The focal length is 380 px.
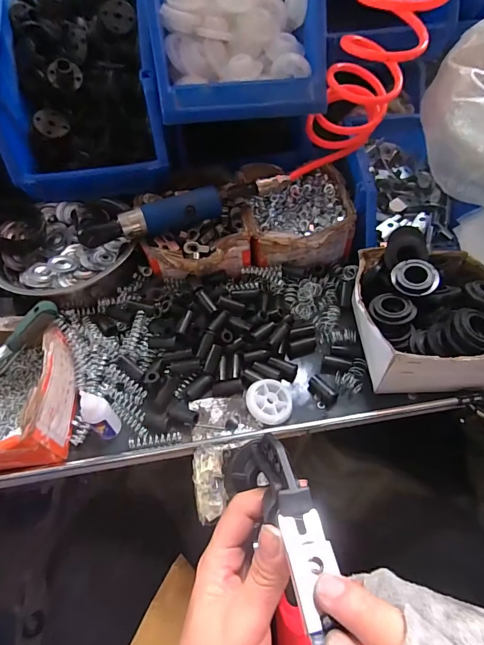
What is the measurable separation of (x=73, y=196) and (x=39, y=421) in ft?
1.04

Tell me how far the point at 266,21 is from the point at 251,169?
0.561 ft

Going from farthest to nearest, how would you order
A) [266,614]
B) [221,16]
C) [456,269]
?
[221,16] → [456,269] → [266,614]

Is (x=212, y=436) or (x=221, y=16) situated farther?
(x=221, y=16)

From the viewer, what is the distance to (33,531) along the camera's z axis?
2.700ft

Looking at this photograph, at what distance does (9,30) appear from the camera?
50.7 cm

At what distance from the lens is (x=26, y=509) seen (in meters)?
0.82

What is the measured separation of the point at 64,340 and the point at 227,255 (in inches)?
8.49

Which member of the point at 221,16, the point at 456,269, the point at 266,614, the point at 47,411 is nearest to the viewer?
the point at 266,614

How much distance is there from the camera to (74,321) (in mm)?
465

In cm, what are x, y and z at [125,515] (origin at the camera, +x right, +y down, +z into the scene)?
(-12.9, 21.5, 42.8)

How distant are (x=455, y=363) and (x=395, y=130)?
1.329 feet

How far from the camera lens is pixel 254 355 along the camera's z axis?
444 millimetres

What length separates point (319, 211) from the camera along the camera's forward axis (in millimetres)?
548

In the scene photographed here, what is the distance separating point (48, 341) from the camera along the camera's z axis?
393 mm

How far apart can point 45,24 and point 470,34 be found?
1.742ft

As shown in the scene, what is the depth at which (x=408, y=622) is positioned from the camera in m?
0.15

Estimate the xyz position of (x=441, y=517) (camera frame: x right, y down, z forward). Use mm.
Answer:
(290, 284, 559)

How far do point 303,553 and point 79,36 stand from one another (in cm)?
64.8

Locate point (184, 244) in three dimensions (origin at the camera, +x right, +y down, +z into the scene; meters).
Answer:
(-0.074, -0.100, 0.494)

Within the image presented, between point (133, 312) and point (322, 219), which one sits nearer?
point (133, 312)

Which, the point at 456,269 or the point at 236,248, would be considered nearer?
the point at 456,269

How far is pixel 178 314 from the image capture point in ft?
1.50
